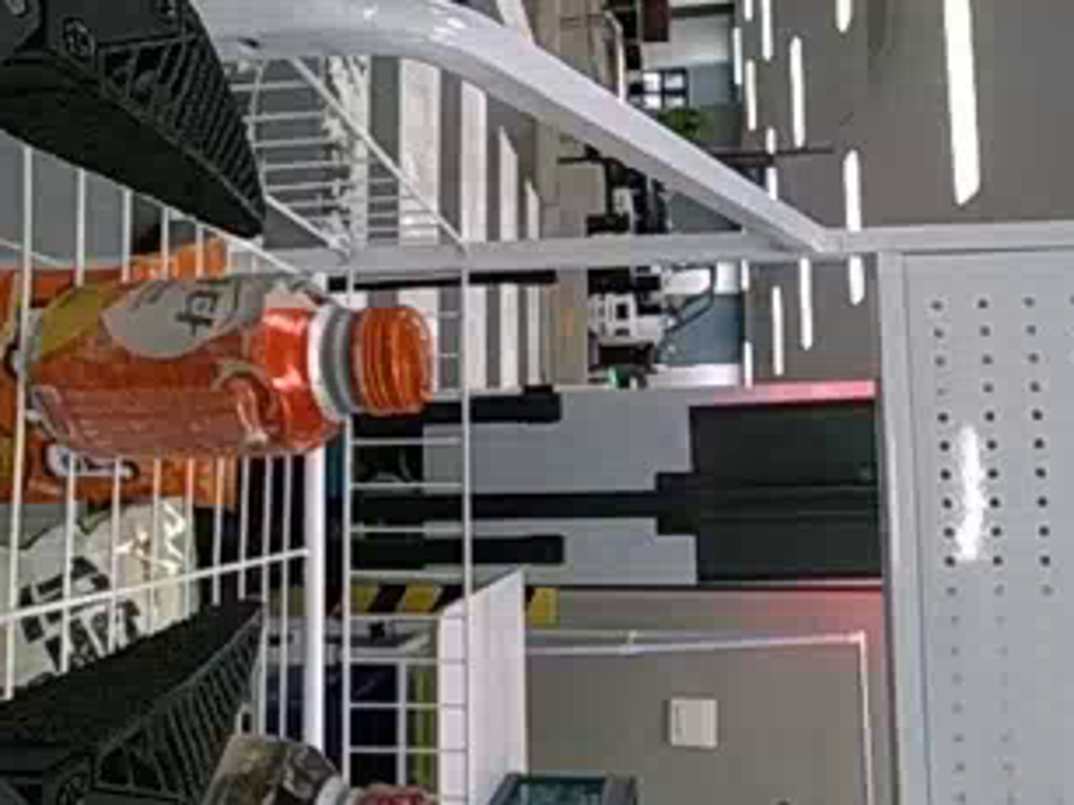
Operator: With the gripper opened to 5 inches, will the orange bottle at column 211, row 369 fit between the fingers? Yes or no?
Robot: yes
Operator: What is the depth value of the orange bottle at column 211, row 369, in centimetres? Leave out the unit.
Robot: 24.1
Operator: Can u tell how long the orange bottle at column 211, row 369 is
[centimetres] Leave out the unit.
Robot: 13.6
